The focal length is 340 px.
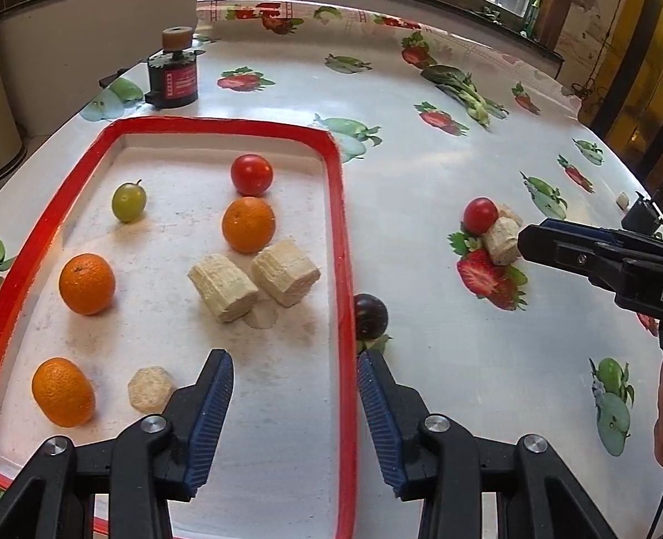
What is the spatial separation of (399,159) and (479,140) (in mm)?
166

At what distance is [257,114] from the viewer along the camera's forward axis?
0.341m

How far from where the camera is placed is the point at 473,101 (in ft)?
1.494

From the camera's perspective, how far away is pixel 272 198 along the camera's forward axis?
25.8 cm

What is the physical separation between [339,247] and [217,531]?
0.574ft

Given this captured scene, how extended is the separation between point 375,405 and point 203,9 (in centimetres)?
60.2

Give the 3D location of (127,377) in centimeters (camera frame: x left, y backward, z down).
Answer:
(10.8, -15.5, 5.9)

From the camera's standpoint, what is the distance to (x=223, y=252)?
218 millimetres

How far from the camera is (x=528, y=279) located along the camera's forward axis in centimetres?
26.8

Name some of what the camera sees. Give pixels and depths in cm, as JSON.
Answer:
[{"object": "green vegetable", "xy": [459, 90], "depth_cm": 49.7}, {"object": "tomato", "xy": [251, 175], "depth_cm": 23.8}, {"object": "dark plum", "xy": [370, 316], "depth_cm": 19.0}, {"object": "green grape", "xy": [128, 202], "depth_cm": 20.5}, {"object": "red-rimmed tray", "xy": [339, 238], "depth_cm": 22.1}]

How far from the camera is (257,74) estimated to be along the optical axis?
16.24 inches

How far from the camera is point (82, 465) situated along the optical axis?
5.5 centimetres

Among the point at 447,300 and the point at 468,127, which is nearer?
the point at 447,300

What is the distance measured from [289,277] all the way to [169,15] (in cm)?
147.1

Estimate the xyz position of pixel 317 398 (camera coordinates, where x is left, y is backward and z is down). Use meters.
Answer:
(0.006, -0.175, 0.068)

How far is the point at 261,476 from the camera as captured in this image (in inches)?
5.64

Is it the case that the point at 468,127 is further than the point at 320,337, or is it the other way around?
the point at 468,127

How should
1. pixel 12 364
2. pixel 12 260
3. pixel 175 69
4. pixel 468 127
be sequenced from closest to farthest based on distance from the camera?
pixel 12 364 < pixel 12 260 < pixel 175 69 < pixel 468 127
